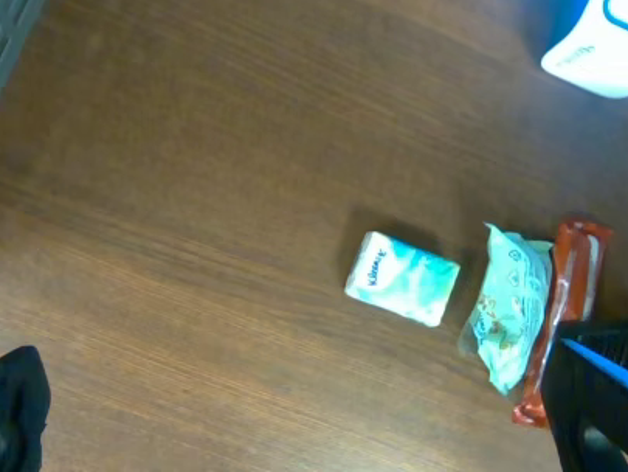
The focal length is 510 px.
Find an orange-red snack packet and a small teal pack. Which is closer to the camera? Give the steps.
Orange-red snack packet: pixel (582, 236), depth ~ 42.2 cm
Small teal pack: pixel (402, 278), depth ~ 38.4 cm
Depths: 38.4 < 42.2
Closer to the camera: small teal pack
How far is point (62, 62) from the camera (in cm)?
39.5
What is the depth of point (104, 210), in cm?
38.6
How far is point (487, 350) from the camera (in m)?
0.401
